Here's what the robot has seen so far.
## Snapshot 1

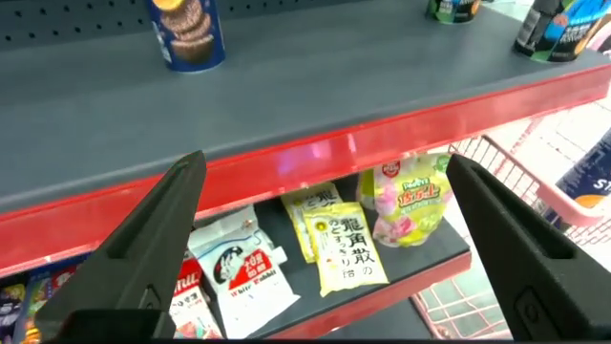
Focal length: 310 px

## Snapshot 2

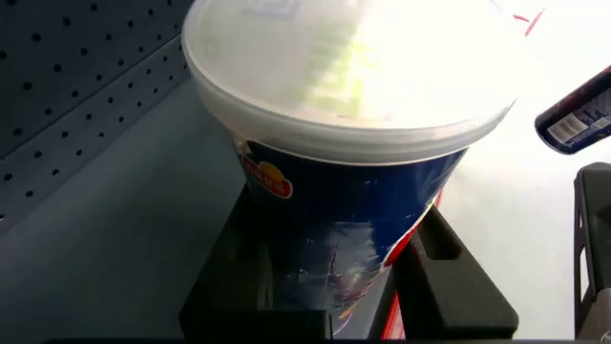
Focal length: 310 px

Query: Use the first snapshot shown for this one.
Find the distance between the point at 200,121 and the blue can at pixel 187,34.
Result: Measured point to point, the point at 200,121 and the blue can at pixel 187,34 are 10.5 centimeters apart.
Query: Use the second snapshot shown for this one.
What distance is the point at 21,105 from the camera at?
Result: The distance between the lens and the point at 21,105 is 22.4 centimeters.
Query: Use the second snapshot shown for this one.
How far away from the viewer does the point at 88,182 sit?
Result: The point at 88,182 is at a depth of 29.0 centimeters.
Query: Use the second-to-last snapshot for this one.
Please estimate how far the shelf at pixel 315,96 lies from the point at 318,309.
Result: A straight line from the shelf at pixel 315,96 to the point at 318,309 would be 41.9 centimeters long.
